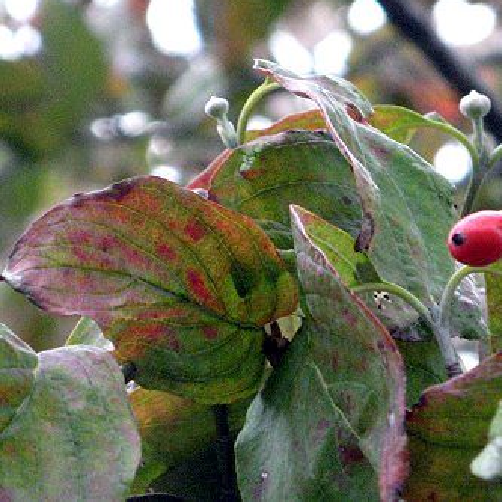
Prompt: please estimate depth for the green leaf seen at x=385, y=187
Response: 31.9 cm.

